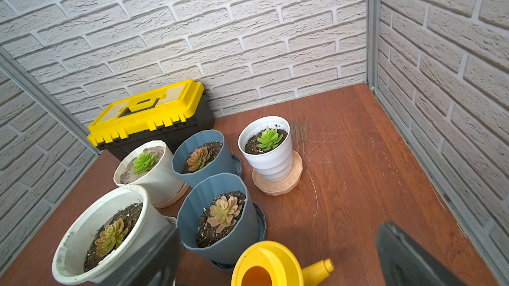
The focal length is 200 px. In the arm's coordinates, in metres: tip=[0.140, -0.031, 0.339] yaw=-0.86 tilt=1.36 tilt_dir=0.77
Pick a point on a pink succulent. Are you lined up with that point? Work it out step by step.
Pink succulent: pixel (224, 212)
Where the gripper would land if lowered vertically: below the picture
Gap right in the picture ≈ -0.177 m
Gap up in the picture ≈ 0.155 m
Picture right, in the arm's axes = (cos(yaw), sin(yaw)) = (cos(-0.86), sin(-0.86)) = (0.652, -0.758)
Picture up, in the arm's axes = (-sin(yaw), cos(yaw)) = (0.758, 0.652)
Move = gap right × picture right + gap up × picture up = -0.177 × (0.652, -0.758) + 0.155 × (0.758, 0.652) = (0.002, 0.235) m
New position = tip + move = (0.140, -0.031) + (0.002, 0.235) = (0.142, 0.204) m
Length of the move = √(0.002² + 0.235²) = 0.235 m
Lined up (within 0.02 m)? 0.235 ≥ 0.02, so no
